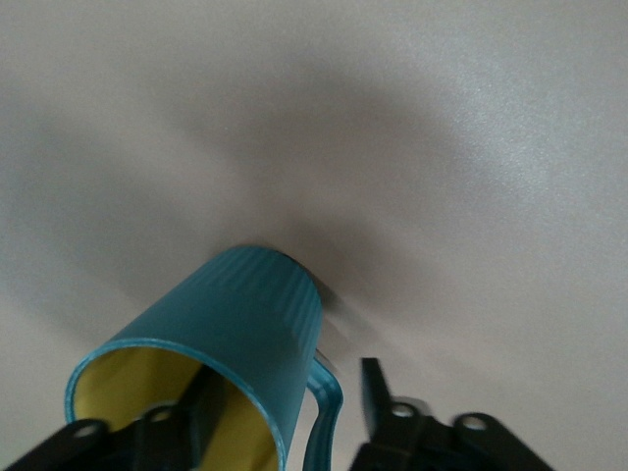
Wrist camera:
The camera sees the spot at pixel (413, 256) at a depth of 0.190 m.
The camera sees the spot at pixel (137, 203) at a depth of 0.209 m.
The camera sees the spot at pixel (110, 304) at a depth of 0.234 m.
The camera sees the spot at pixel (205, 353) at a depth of 0.116 m.
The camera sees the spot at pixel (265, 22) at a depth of 0.168 m.
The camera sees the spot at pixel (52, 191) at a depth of 0.216 m.
